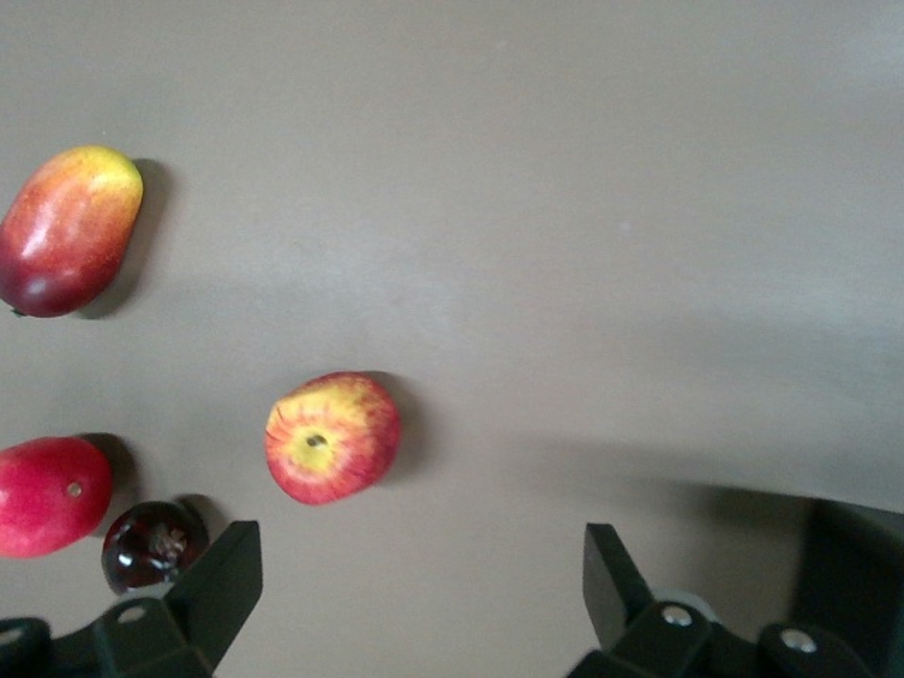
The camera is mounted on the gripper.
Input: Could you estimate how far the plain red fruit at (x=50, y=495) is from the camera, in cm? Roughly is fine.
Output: 33
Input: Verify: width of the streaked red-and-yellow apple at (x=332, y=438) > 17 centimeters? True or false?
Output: False
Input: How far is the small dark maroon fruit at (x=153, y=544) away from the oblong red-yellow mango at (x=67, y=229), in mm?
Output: 195
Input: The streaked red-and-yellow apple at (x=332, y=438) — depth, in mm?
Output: 286
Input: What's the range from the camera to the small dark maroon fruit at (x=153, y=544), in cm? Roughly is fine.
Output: 33
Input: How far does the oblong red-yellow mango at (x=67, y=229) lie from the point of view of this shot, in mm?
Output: 324
